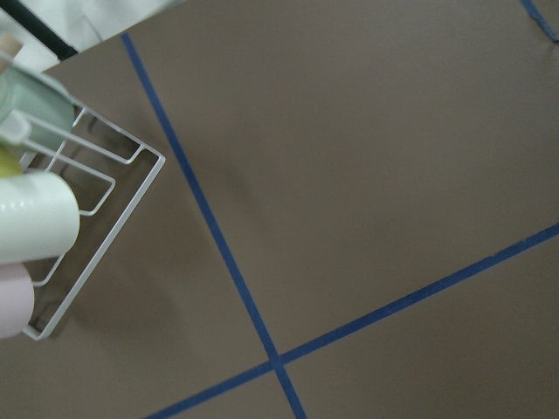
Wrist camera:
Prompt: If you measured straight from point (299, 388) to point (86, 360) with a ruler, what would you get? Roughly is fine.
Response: 8 inches

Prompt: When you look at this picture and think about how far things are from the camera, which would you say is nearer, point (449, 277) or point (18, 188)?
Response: Point (18, 188)

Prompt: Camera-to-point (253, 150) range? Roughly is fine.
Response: 17 inches

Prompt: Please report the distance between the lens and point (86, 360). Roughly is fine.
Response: 16 inches

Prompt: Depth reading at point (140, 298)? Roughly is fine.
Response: 16 inches

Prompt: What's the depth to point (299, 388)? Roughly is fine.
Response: 15 inches

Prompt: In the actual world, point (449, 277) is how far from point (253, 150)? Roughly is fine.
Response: 9 inches

